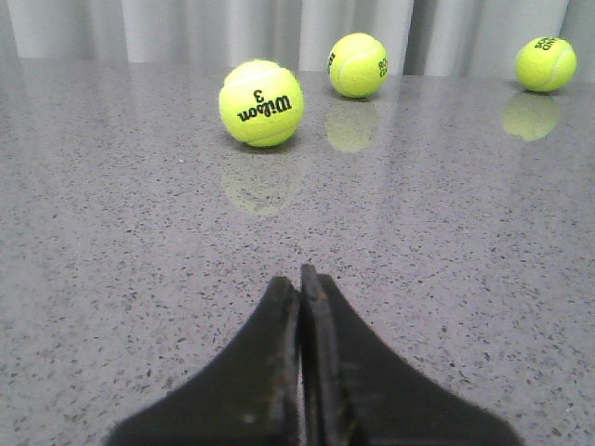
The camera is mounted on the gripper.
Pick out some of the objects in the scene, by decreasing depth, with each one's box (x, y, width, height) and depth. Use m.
- yellow tennis ball: [516, 37, 61, 55]; 0.534 m
- yellow tennis ball: [327, 33, 62, 65]; 0.477 m
- yellow tennis ball: [219, 60, 85, 88]; 0.339 m

